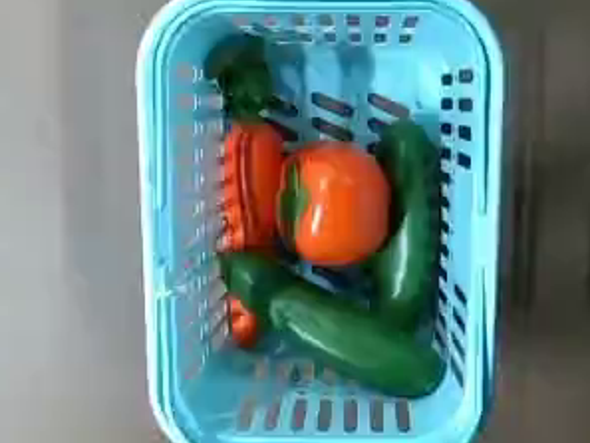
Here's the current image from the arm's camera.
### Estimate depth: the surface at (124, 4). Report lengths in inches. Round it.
22

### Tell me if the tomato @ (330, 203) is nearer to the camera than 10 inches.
no

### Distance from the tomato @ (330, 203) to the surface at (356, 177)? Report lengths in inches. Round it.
1

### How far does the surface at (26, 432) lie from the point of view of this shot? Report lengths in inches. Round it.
25

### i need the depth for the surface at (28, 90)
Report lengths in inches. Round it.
23

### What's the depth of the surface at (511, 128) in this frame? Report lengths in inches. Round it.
22

